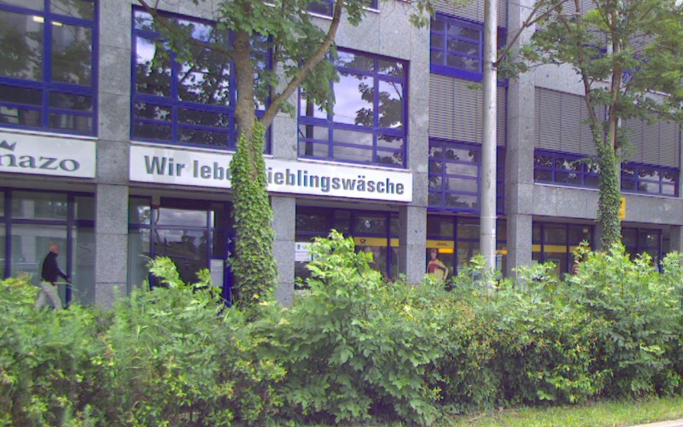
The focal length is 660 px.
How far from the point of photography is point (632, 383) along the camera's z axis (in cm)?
691

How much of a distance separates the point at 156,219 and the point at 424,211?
810 cm

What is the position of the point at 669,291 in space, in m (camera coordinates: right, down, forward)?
(3.78, 0.85, 7.21)

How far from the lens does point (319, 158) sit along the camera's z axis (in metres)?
16.3

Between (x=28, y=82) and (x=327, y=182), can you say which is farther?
(x=327, y=182)

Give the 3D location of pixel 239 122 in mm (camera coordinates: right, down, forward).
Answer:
(-1650, -1431, 11168)

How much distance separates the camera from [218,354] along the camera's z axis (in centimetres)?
548

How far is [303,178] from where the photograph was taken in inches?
624

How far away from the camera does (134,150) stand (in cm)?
1428

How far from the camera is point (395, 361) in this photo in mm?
5752

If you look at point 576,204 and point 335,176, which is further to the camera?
point 576,204

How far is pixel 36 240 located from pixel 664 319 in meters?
13.9

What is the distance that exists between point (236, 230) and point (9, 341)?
21.2 feet

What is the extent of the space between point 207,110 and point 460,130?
23.9 feet

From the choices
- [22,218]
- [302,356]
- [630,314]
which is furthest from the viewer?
[22,218]

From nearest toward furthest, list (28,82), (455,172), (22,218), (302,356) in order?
1. (302,356)
2. (28,82)
3. (22,218)
4. (455,172)

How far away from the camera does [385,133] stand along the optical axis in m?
17.1

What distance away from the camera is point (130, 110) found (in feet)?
48.0

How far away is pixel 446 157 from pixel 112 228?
9166 mm

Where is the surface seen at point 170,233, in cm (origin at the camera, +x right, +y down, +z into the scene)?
(-435, 51, 1732)

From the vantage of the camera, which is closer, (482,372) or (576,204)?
(482,372)

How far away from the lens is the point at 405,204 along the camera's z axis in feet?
56.9

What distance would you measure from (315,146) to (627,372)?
1080 centimetres
